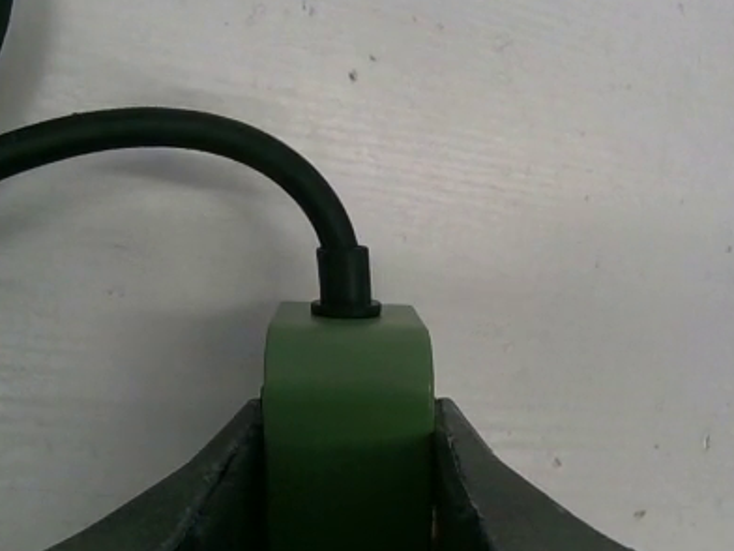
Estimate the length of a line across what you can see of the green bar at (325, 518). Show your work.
Physical size ≈ 2.5 cm
Edges: (268, 518), (429, 518)
Size in the image = 429 - 268 = 161 px
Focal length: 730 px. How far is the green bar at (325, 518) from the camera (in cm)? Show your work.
Depth = focal length · physical size / size in the image = 730 · 2.5 / 161 = 11.3 cm
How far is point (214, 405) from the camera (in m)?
0.17
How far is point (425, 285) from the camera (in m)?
0.18
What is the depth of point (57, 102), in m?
0.15
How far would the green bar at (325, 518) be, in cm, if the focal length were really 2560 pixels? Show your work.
Depth = focal length · physical size / size in the image = 2560 · 2.5 / 161 = 39.8 cm
